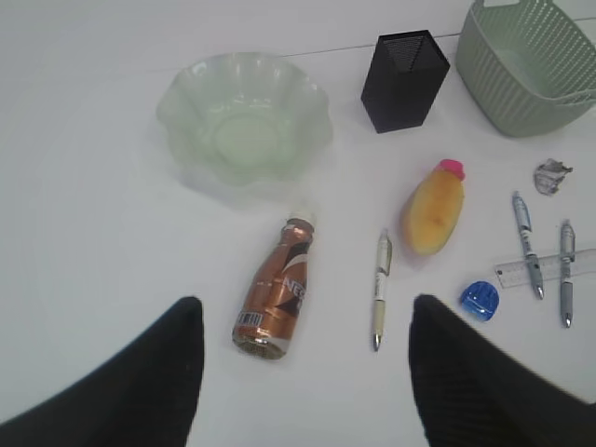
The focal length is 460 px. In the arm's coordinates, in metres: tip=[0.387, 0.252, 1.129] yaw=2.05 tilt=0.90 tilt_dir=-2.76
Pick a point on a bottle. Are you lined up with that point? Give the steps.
Bottle: pixel (265, 323)
Spot straight below the gripper: (251, 436)
Gap right in the picture ~ 0.006 m
Gap up in the picture ~ 0.092 m
Picture right, in the arm's axes = (cos(yaw), sin(yaw)) = (cos(2.05), sin(2.05)) = (-0.461, 0.887)
Picture up, in the arm's axes = (-sin(yaw), cos(yaw)) = (-0.887, -0.461)
Move = gap right * picture right + gap up * picture up = 0.006 * (-0.461, 0.887) + 0.092 * (-0.887, -0.461) = (-0.084, -0.037) m
Target = tip + move = (0.387, 0.252) + (-0.084, -0.037) = (0.303, 0.215) m
Distance to move = sqrt((-0.084)**2 + (-0.037)**2) = 0.092 m
Lined up (within 0.02 m)? 0.092 >= 0.02, so no
